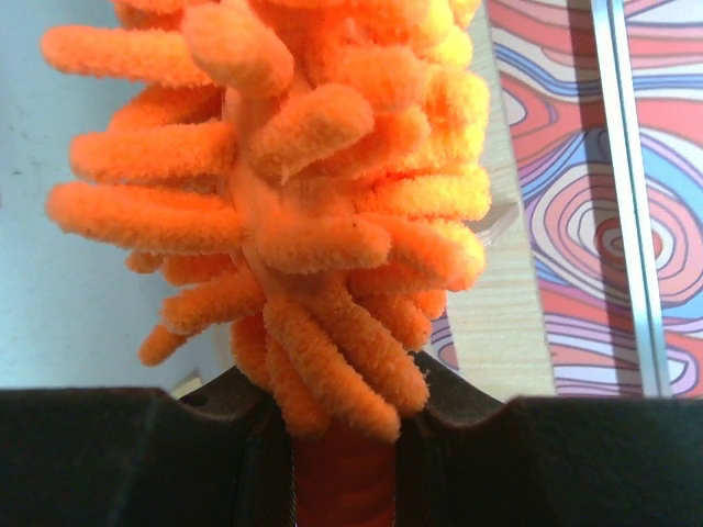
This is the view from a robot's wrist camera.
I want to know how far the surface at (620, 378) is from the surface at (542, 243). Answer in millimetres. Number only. 225
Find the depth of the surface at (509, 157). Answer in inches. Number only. 13.5
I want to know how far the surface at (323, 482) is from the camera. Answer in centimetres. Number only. 9.0
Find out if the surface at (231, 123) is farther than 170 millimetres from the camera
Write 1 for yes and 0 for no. 0
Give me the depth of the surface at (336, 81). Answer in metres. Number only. 0.068
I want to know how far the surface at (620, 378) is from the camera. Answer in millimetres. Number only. 622
